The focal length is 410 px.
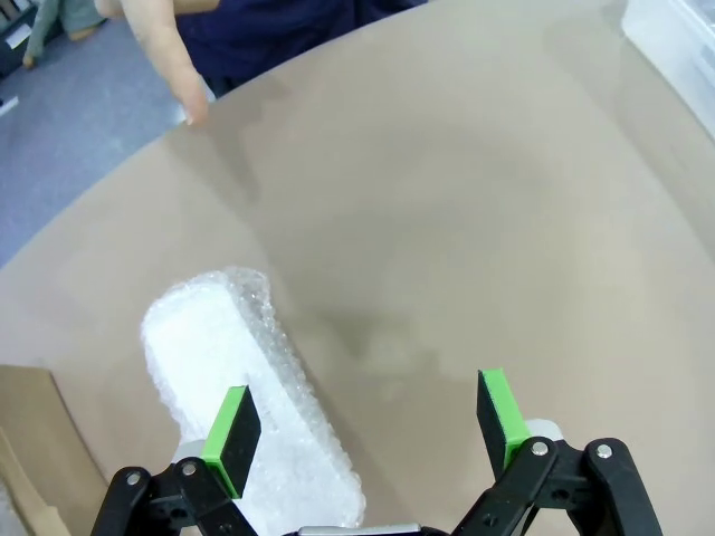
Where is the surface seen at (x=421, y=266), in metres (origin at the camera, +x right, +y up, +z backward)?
(0.040, 0.006, -0.272)

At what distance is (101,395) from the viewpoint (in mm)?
247

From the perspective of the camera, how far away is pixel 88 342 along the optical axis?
0.842 feet

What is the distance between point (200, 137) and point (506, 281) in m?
0.26

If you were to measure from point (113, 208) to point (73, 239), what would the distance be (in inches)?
1.82

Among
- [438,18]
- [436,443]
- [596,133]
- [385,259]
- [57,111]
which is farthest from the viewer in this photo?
[57,111]

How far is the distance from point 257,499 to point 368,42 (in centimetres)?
35.2

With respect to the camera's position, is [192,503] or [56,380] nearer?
[192,503]

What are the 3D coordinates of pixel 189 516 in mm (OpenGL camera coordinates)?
(-46, -65, -89)

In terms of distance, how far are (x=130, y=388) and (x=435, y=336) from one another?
0.711 ft

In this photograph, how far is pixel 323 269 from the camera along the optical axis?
0.27 meters

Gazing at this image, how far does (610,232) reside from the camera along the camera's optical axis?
0.917ft

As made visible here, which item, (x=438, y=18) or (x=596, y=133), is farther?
(x=438, y=18)

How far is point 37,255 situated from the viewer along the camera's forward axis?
0.27m

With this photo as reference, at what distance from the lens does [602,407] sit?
0.810 feet

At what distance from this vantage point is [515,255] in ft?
0.90

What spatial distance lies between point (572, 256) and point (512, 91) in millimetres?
152

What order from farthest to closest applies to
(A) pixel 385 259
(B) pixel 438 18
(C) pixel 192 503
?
(B) pixel 438 18 → (A) pixel 385 259 → (C) pixel 192 503

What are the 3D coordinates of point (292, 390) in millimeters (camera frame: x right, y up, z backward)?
(-33, -54, -185)

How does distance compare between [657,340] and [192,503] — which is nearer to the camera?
[192,503]

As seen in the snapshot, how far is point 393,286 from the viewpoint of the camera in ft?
0.88

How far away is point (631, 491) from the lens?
0.229 ft

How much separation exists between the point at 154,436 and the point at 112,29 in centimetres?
221.3
